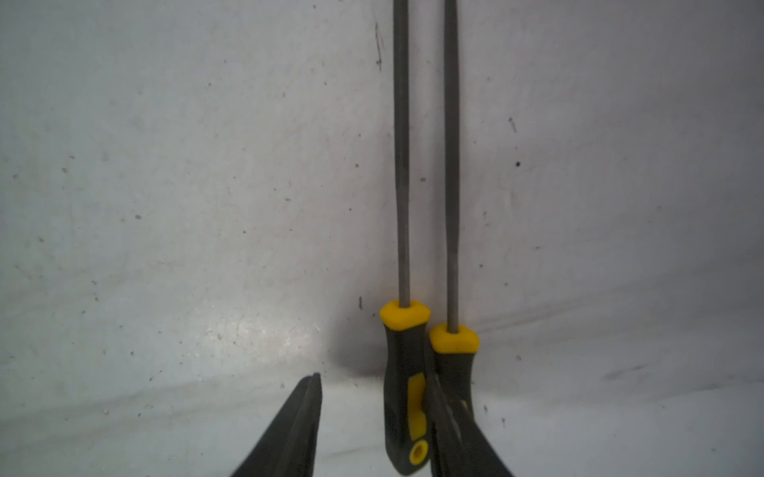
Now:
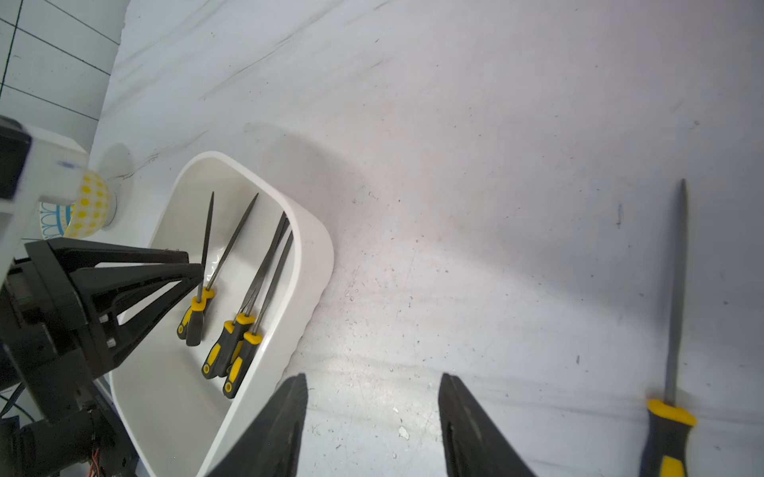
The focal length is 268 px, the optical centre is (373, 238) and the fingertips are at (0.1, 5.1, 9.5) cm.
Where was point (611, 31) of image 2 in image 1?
out of view
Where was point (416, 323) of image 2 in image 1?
[118, 325]
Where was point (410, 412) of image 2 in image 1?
[158, 462]
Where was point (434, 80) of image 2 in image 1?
out of view
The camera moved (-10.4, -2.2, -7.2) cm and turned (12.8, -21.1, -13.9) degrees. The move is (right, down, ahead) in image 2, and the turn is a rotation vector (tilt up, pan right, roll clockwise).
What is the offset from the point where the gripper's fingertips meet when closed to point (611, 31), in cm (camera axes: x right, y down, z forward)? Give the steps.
Same point in image 1: out of view, so can't triangulate
Estimated depth ≈ 18.0 cm
Right of the camera ≈ 16.1 cm
Down from the camera ≈ -13.0 cm
Offset = (right, down, depth) - fingertips = (16.1, -13.0, 18.0) - (0.1, 5.1, 9.5) = (16.0, -18.1, 8.5) cm
Between the fingers? no
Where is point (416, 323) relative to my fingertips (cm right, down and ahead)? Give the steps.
Same point in image 1: (118, 325)
Lens distortion: small
Without the rotation = (118, 325) rotated by (-12.8, 21.1, 13.9) degrees = (236, 322)
Parallax in x = 236 - 416 = -180 px
Pixels from centre = 236 - 373 = -137 px
Depth = (focal length · move right - pixels from centre · move ahead) / parallax = (268 · (-10.4) - (-137) · (-7.2)) / (-180) = (-2787.2 - 986.4) / (-180) = -3773.6 / (-180) = 21.0 cm
Right of the camera ≈ 3.4 cm
Down from the camera ≈ 6.3 cm
Offset = (right, down, depth) - fingertips = (3.4, 6.3, 21.0) - (0.1, 5.1, 9.5) = (3.3, 1.2, 11.5) cm
Between the fingers? no
